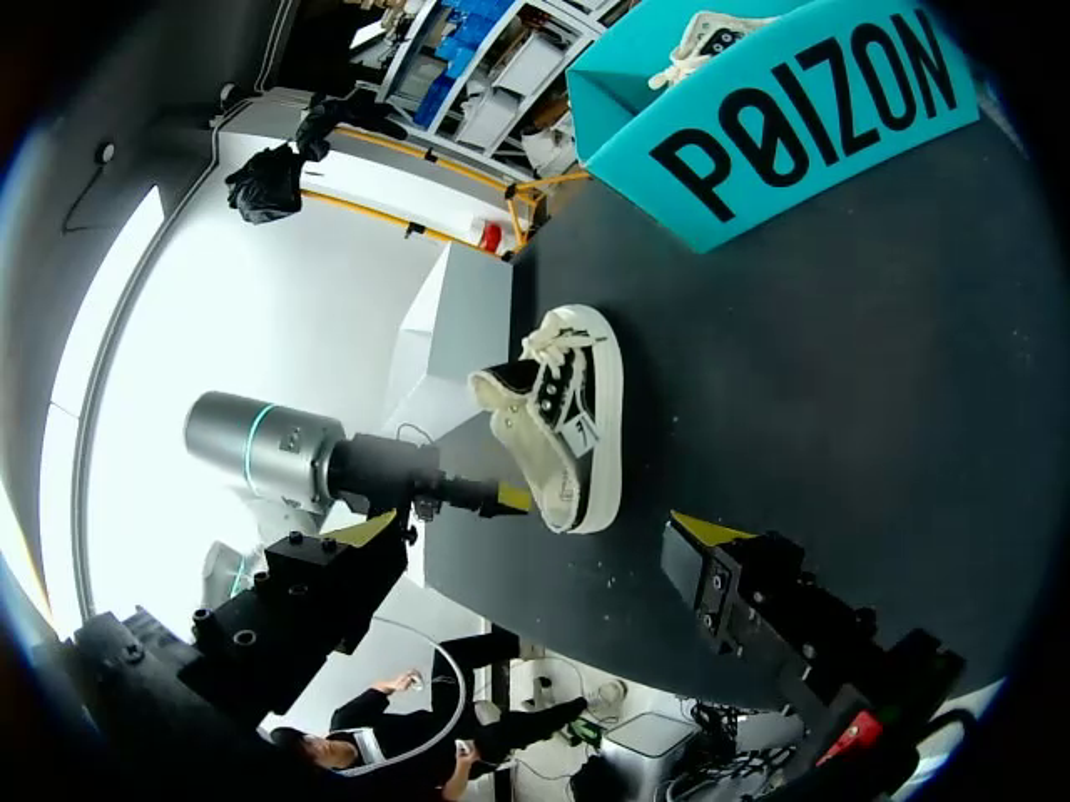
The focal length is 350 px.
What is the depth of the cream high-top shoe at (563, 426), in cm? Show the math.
Actual size ≈ 12.6 cm
Edge pixels: (510, 453), (622, 397)
Apparent size = √((622 - 510)² + (453 - 397)²) = 125 px
Depth = focal length · actual size / apparent size = 350 · 12.6 / 125 = 35.3 cm
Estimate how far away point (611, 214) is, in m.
0.45
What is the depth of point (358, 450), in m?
0.29
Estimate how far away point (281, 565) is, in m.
0.06
